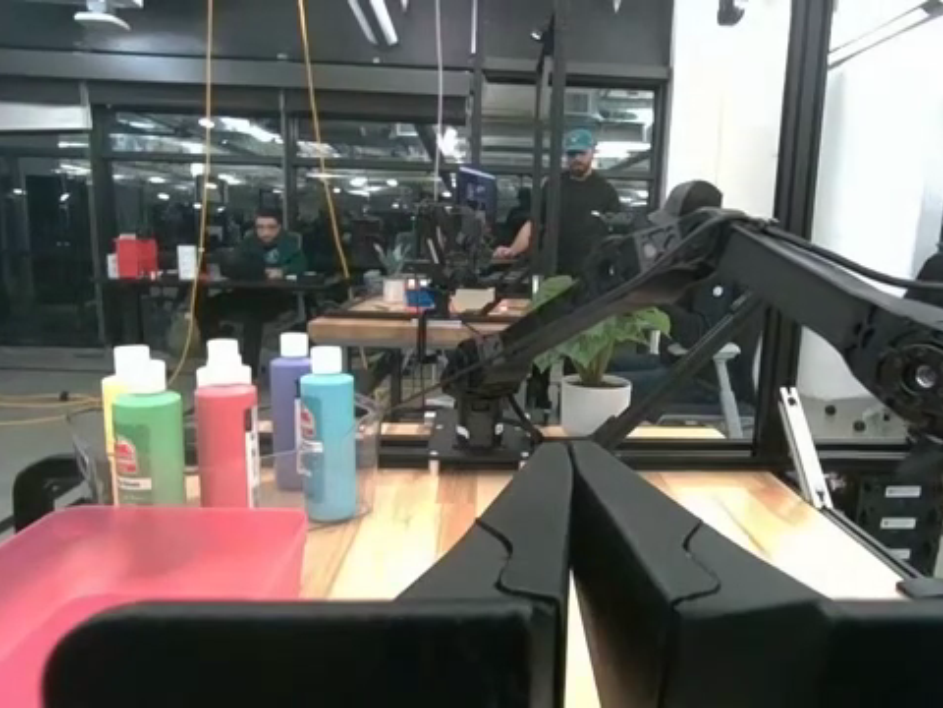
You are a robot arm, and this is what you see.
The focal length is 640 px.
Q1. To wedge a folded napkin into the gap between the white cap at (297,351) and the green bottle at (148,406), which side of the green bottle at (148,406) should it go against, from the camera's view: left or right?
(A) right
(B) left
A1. (A)

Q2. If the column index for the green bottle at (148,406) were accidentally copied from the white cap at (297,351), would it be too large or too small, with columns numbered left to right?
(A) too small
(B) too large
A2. (B)

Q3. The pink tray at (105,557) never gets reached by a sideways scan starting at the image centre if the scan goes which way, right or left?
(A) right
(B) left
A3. (A)

